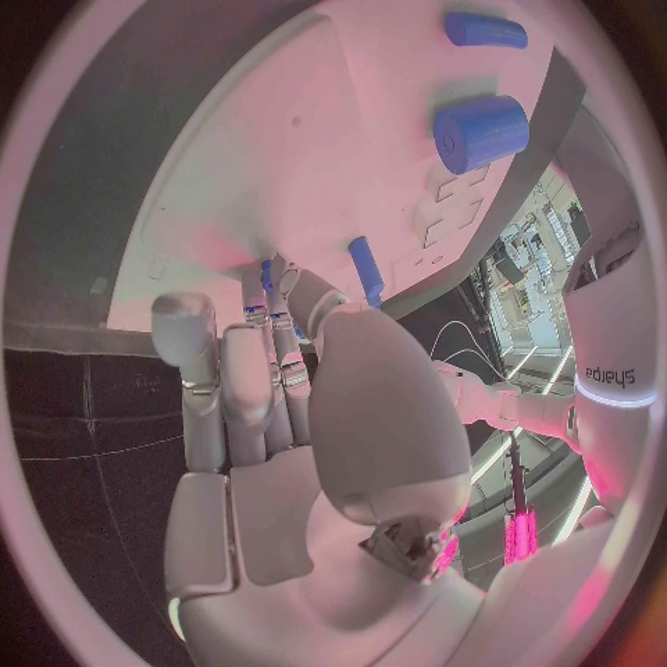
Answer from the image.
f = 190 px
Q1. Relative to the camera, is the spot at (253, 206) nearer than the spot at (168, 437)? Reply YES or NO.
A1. YES

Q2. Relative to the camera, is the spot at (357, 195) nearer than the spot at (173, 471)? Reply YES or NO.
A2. YES

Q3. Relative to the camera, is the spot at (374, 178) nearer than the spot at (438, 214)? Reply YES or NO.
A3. YES

